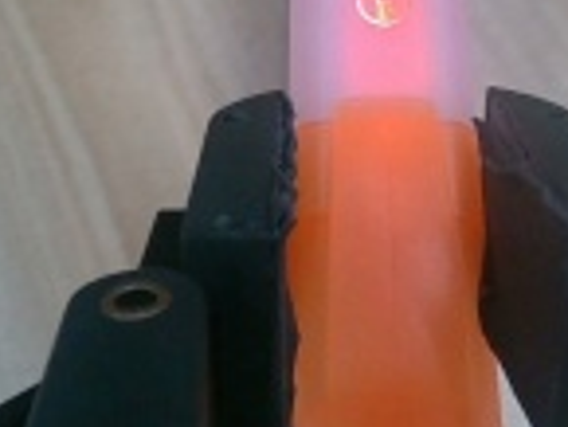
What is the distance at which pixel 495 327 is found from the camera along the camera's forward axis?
0.269 ft

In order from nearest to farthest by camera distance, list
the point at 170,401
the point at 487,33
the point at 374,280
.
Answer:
the point at 170,401 < the point at 374,280 < the point at 487,33

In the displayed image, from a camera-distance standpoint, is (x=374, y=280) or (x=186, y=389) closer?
(x=186, y=389)

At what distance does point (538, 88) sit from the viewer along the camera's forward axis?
0.149m

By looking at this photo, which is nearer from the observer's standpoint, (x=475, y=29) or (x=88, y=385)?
(x=88, y=385)

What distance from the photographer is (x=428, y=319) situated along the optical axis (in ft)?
0.258

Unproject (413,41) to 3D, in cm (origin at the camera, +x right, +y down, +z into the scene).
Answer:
(1.4, -1.9, 9.0)

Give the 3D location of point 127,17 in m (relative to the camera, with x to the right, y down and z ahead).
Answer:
(-0.029, -0.037, 0.158)

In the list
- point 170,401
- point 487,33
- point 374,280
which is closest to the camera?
point 170,401

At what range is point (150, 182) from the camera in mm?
147

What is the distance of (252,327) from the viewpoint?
7.2cm

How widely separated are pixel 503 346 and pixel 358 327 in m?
0.014

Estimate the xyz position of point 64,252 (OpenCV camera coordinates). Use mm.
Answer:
(-36, 6, 143)

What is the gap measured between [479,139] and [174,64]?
81 mm

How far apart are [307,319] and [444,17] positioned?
0.122ft

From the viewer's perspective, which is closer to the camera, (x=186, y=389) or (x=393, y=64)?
(x=186, y=389)

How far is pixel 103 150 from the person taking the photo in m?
0.149

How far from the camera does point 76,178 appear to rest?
0.148 metres

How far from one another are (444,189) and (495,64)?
75 millimetres

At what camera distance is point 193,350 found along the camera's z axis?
63 mm

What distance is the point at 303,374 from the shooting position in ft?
0.256
